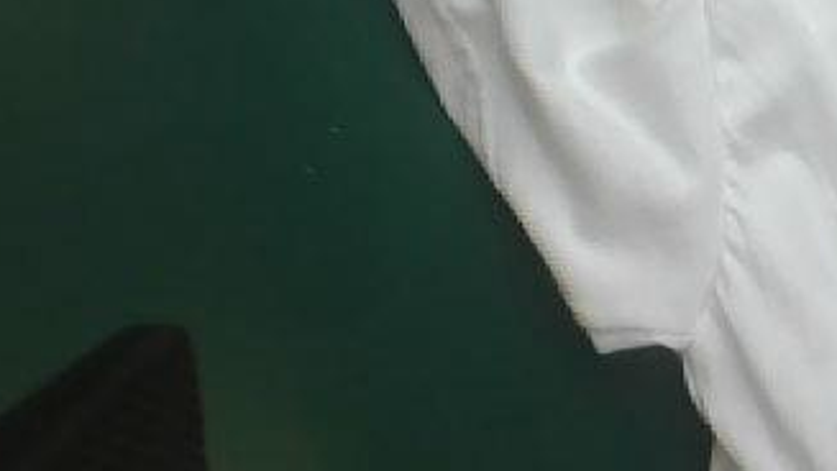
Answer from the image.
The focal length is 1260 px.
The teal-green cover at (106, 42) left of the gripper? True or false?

True

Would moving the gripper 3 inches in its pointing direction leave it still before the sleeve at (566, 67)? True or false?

True

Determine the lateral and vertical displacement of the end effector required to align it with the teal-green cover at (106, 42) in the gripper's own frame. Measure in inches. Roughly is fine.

Left 6 inches, then down 2 inches

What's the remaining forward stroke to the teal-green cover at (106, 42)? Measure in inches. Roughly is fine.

10 inches

